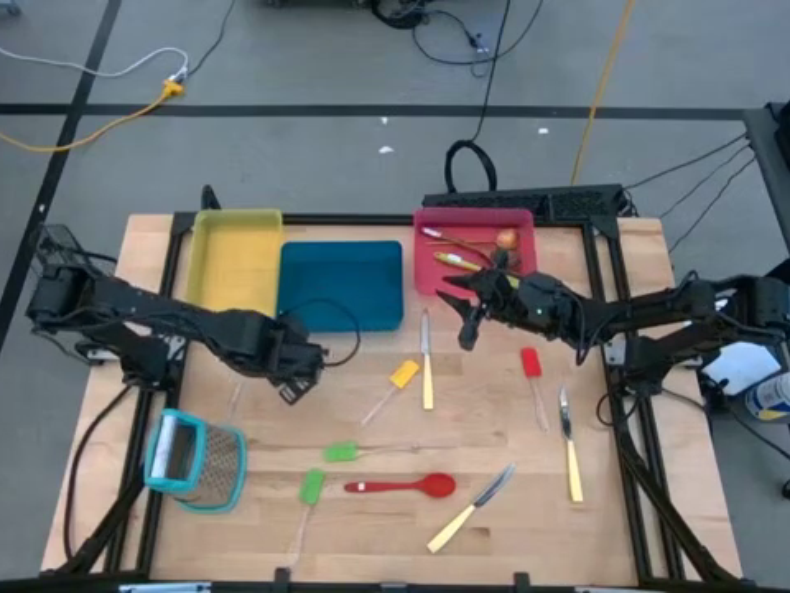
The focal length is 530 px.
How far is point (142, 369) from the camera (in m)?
0.886
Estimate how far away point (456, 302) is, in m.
0.904
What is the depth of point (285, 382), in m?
0.897
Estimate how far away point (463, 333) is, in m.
0.857
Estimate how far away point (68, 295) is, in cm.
68.5
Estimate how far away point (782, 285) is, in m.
0.679
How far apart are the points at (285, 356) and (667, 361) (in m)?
0.617
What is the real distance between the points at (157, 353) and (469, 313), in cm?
54.0
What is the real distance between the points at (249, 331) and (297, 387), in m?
0.199
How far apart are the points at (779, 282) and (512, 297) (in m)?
0.359
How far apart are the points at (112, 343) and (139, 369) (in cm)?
10.0
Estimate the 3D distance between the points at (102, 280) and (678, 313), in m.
0.767
